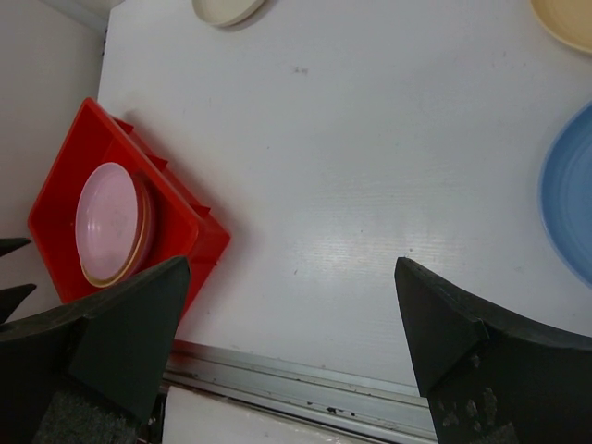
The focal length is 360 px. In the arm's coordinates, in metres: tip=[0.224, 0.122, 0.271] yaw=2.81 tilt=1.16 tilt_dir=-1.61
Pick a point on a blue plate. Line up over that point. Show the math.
Blue plate: pixel (566, 175)
Going straight down, the gripper lands at: (443, 281)
Offset right in the picture: about 0.111 m
Offset up in the picture: about 0.090 m
Picture right, in the arm's axes = (cos(yaw), sin(yaw)) = (cos(2.81), sin(2.81)) = (-0.946, 0.326)
Picture up, in the arm's axes = (-sin(yaw), cos(yaw)) = (-0.326, -0.946)
Move = offset right * picture right + offset up * picture up = 0.111 * (-0.946, 0.326) + 0.090 * (-0.326, -0.946) = (-0.134, -0.049) m
Target = tip + move = (0.224, 0.122) + (-0.134, -0.049) = (0.090, 0.073) m
Length of the move = sqrt((-0.134)^2 + (-0.049)^2) = 0.143 m
Already lined up (within 0.02 m)? 0.143 >= 0.02, so no
